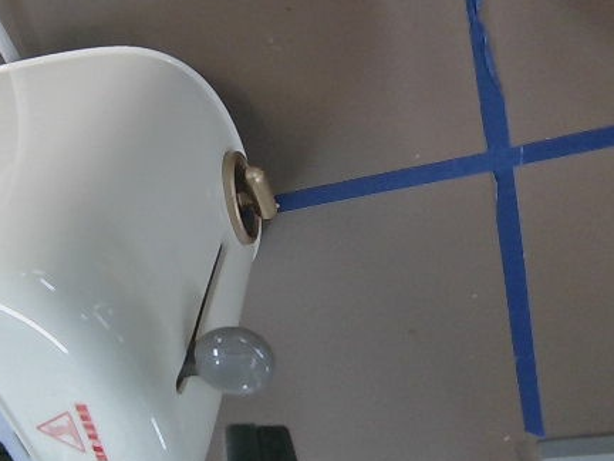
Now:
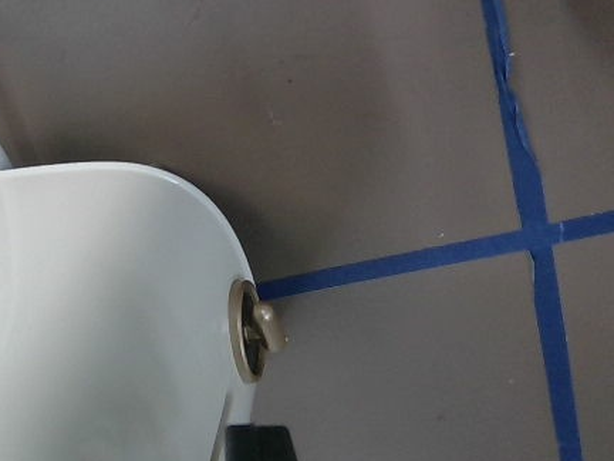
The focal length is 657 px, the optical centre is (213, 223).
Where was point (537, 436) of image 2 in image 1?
[497, 349]
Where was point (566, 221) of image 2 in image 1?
[525, 145]
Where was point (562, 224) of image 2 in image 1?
[522, 147]
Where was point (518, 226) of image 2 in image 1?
[484, 149]
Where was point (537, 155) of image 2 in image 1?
[502, 83]
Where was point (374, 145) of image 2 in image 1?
[360, 71]
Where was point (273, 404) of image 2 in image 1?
[261, 318]
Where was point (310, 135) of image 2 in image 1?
[304, 60]
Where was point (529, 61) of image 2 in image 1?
out of view
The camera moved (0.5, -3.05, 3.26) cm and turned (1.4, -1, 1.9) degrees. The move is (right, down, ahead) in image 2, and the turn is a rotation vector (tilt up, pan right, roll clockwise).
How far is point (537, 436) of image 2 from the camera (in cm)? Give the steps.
In image 1: (497, 349)
Lens distortion: small
With the camera's turn undone = (497, 349) rotated by (-1.4, 1, -1.9) degrees = (516, 357)
Disparity in y = 357 - 436 = -79 px
Pixels from centre = 357 - 223 = 134 px
Depth = (focal length × move down - pixels from centre × move ahead) / disparity = (657 × (-3.05) - 134 × 3.26) / (-79) = (-2003.85 - 436.84) / (-79) = -2440.69 / (-79) = 30.9 cm
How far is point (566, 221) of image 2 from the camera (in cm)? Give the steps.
In image 1: (525, 145)
Lens distortion: small
With the camera's turn undone = (525, 145) rotated by (-1.4, 1, -1.9) degrees = (536, 150)
Disparity in y = 150 - 221 = -71 px
Pixels from centre = 150 - 223 = -73 px
Depth = (focal length × move down - pixels from centre × move ahead) / disparity = (657 × (-3.05) - (-73) × 3.26) / (-71) = (-2003.85 - (-237.98)) / (-71) = -1765.87 / (-71) = 24.9 cm
